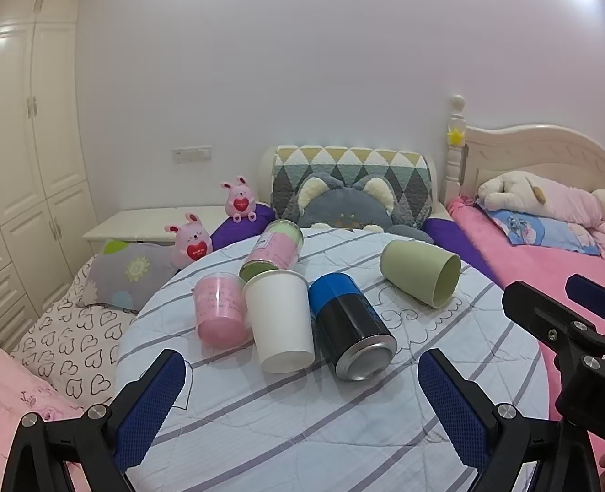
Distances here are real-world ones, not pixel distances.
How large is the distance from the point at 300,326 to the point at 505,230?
1.013 metres

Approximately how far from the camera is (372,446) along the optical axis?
18.8cm

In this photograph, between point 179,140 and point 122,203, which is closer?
point 179,140

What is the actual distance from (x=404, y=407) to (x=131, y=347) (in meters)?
0.318

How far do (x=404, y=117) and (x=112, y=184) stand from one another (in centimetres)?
179.5

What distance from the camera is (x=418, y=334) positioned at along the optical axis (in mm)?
308

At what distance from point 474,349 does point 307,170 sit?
0.988m

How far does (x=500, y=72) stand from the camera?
90.3cm

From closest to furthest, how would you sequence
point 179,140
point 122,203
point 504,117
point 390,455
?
point 390,455 < point 504,117 < point 179,140 < point 122,203

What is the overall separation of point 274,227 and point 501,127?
129.9 cm

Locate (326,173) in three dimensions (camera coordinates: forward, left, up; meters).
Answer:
(1.085, -0.093, 0.285)

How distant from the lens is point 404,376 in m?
0.255

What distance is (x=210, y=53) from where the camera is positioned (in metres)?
1.121

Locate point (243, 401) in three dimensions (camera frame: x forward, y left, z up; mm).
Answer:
(234, 56, -146)

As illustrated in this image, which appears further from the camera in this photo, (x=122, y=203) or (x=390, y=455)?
(x=122, y=203)

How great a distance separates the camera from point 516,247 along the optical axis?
81.3cm

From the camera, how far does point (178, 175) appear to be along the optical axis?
4.815 feet

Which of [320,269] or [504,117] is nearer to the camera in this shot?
[320,269]

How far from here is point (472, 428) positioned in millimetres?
59

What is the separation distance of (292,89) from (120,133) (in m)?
1.105

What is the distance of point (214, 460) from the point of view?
0.175 metres

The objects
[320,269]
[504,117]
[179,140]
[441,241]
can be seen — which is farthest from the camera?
[179,140]

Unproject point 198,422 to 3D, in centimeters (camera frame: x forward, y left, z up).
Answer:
(20.8, 9.6, -15.9)
